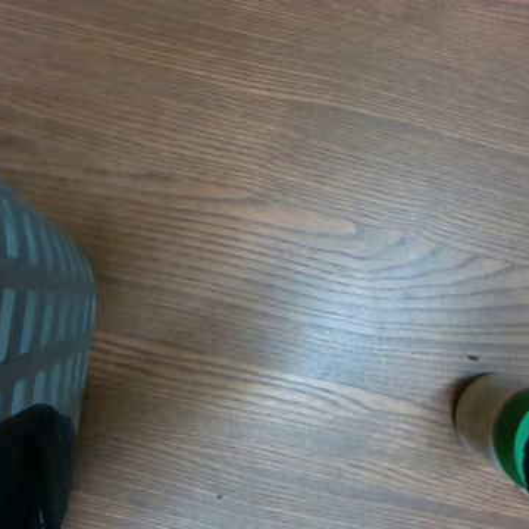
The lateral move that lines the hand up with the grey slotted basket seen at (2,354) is 10.5 cm left.
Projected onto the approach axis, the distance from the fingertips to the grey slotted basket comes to 6.9 cm.
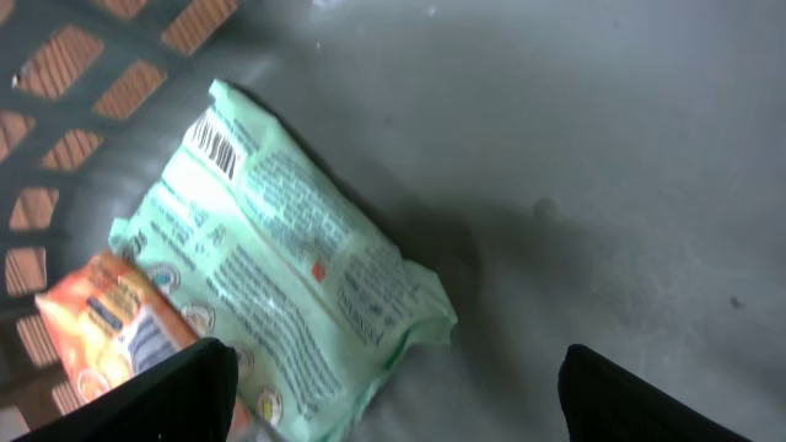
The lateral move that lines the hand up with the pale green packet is 3.5 cm left.
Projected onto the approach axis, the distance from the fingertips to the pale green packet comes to 4.0 cm.
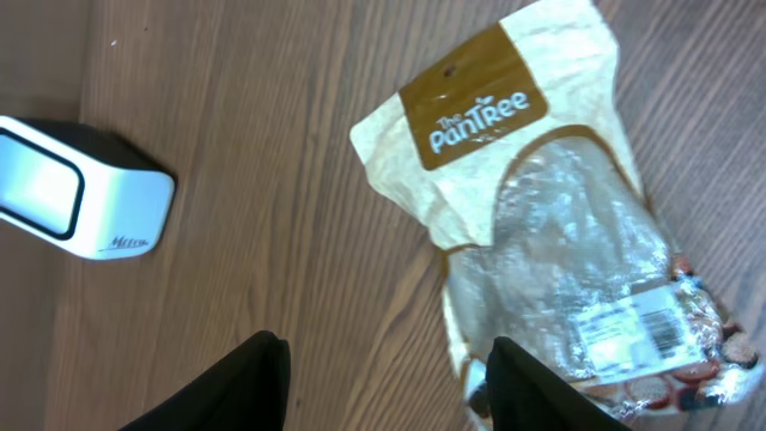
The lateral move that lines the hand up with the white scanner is 23.5 cm left.
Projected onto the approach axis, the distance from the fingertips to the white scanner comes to 21.0 cm.
